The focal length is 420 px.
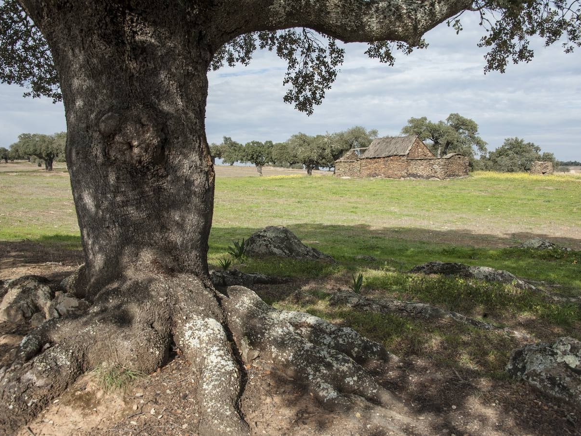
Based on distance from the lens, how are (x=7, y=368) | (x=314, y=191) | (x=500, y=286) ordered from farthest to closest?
(x=314, y=191) > (x=500, y=286) > (x=7, y=368)

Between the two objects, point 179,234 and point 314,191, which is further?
point 314,191

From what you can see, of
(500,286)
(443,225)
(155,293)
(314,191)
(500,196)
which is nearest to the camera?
(155,293)

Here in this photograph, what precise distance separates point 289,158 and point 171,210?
7639cm

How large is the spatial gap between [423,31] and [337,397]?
4414mm

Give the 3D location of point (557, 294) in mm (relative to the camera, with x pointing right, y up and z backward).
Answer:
(5293, -1521, -8081)

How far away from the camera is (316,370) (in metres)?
3.87

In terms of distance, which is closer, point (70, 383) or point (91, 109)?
point (70, 383)

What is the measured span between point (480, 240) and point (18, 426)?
59.4 ft

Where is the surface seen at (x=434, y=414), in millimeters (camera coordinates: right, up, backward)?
(1259, -1725, -3605)

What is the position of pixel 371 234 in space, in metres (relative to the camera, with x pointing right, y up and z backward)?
(3.72, -0.77, -18.90)

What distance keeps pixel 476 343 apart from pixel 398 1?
4310mm

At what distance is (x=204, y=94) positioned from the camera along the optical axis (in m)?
4.72

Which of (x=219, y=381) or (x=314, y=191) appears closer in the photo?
(x=219, y=381)

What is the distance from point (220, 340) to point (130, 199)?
5.61 ft

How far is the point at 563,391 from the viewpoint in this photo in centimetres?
389

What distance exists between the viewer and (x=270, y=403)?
3612 millimetres

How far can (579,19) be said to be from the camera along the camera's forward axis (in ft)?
31.5

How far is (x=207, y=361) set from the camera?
3.77m

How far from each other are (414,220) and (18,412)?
22.8 m

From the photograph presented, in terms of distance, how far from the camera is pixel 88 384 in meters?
3.59

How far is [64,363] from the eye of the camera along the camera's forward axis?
141 inches

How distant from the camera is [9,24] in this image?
8969mm
